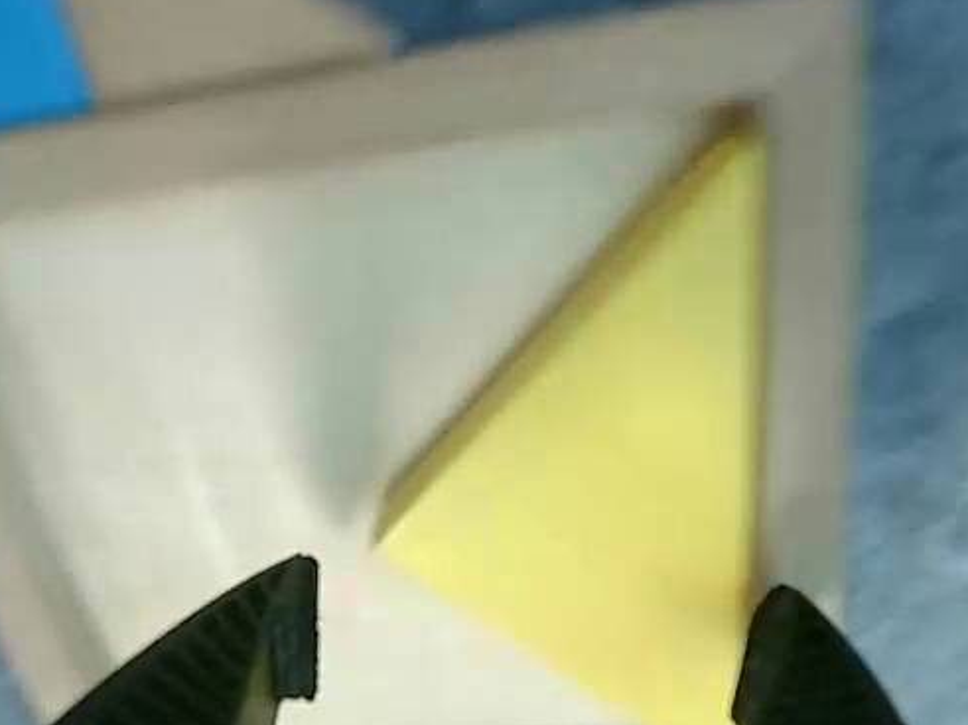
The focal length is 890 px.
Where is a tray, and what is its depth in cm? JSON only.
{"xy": [320, 93], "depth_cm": 9.7}
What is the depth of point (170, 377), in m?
0.121
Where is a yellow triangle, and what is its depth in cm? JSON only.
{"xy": [614, 507], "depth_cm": 11.5}
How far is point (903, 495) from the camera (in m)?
0.121
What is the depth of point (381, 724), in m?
0.148
